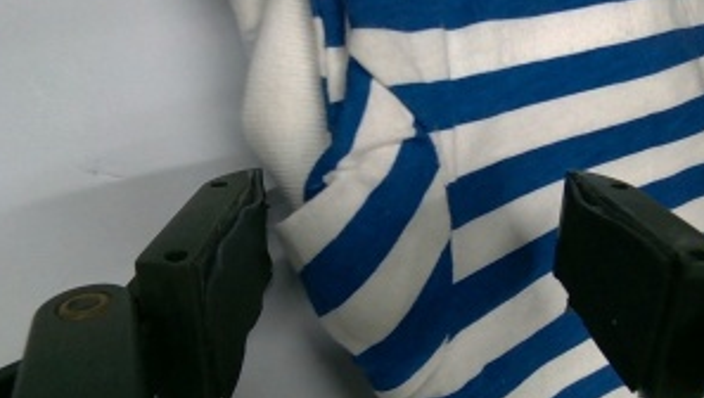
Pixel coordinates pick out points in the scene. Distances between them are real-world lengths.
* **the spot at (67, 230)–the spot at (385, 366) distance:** 0.064 m
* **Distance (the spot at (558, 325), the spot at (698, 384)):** 0.042 m
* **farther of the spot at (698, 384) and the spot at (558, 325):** the spot at (558, 325)
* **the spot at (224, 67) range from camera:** 0.109 m
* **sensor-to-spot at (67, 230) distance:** 0.098 m
